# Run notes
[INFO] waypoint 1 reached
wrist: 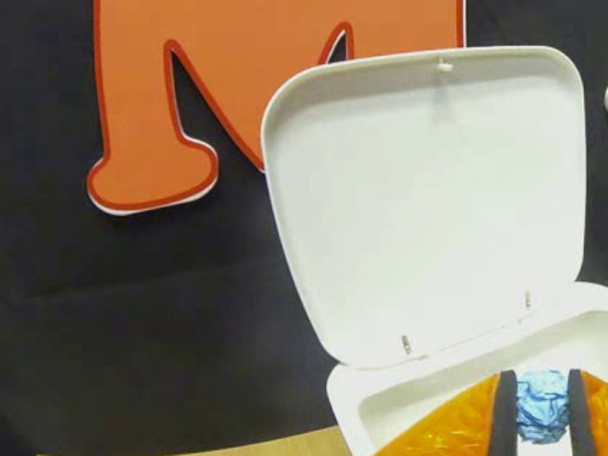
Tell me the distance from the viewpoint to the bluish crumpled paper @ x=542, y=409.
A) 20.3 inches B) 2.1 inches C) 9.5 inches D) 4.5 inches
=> D) 4.5 inches
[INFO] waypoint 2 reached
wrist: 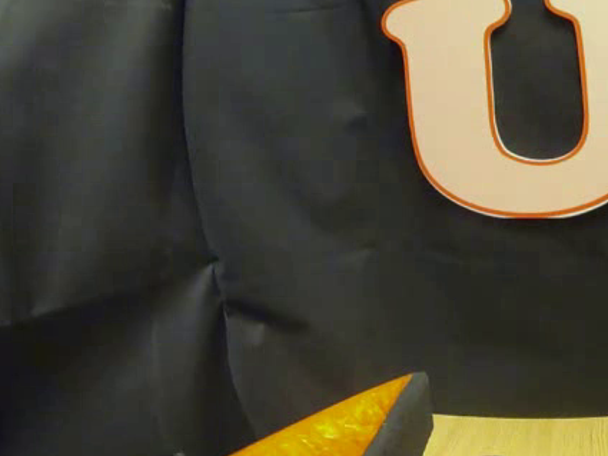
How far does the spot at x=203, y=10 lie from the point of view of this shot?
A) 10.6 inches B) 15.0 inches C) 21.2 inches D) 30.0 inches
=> C) 21.2 inches
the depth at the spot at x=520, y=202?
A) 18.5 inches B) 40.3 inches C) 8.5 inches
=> A) 18.5 inches
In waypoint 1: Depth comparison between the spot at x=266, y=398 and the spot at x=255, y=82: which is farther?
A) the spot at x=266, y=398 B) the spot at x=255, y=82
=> A) the spot at x=266, y=398
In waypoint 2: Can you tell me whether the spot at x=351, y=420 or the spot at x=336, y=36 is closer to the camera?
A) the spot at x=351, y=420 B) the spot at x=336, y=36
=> A) the spot at x=351, y=420
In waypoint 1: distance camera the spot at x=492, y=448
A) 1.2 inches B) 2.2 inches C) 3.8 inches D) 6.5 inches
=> C) 3.8 inches
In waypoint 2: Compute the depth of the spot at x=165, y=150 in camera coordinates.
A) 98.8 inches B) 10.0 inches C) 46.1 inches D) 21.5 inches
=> D) 21.5 inches
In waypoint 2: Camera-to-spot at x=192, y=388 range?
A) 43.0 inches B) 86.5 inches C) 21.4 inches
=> C) 21.4 inches
